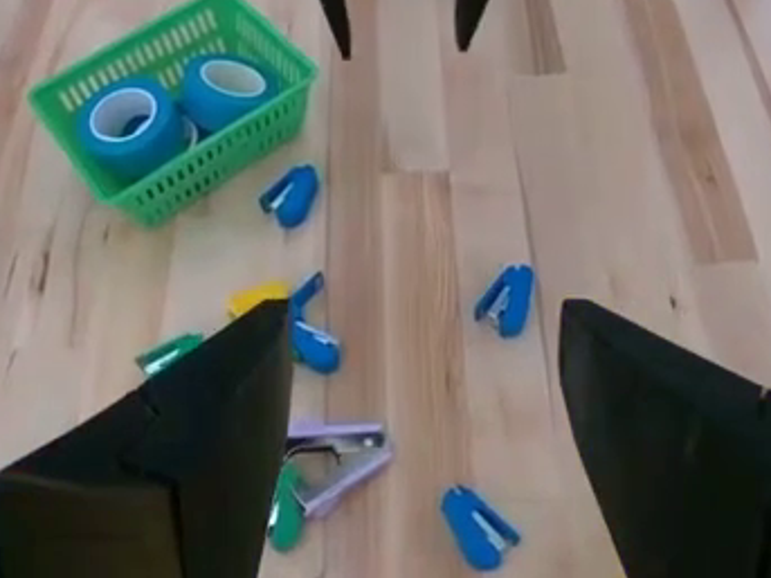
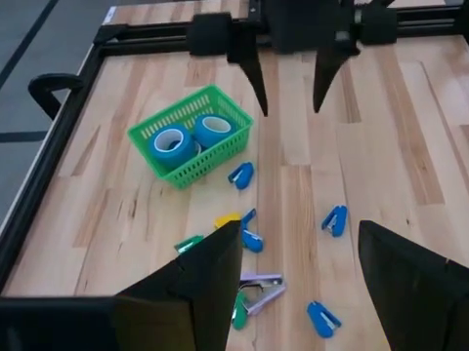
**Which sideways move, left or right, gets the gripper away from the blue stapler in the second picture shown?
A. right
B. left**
B. left

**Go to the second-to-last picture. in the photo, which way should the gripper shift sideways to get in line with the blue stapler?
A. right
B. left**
A. right

